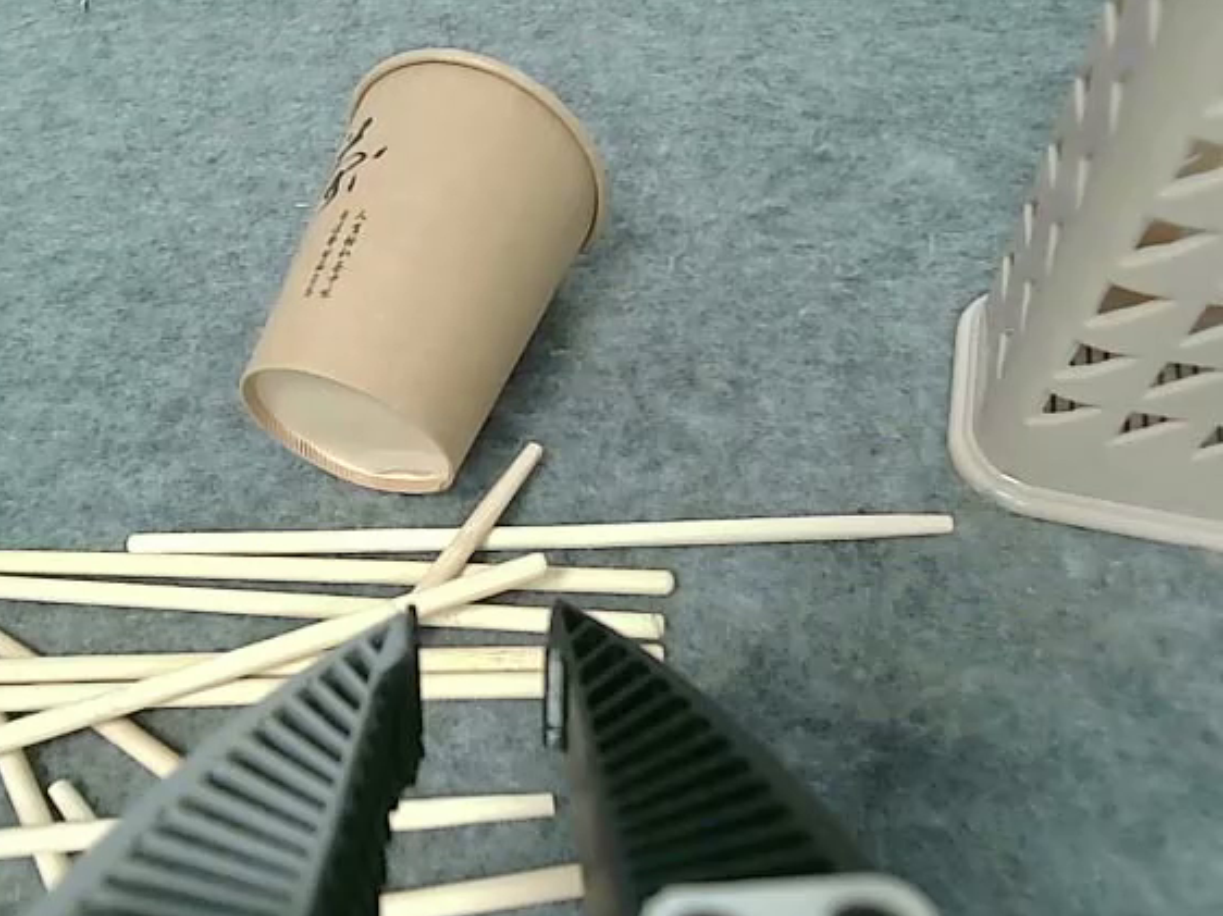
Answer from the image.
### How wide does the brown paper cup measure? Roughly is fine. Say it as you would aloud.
two inches

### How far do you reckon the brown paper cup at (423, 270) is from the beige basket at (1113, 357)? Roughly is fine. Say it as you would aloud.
five inches

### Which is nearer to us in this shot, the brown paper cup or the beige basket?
the beige basket

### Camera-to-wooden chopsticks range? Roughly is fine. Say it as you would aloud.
nine inches

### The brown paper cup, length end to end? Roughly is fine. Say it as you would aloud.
four inches

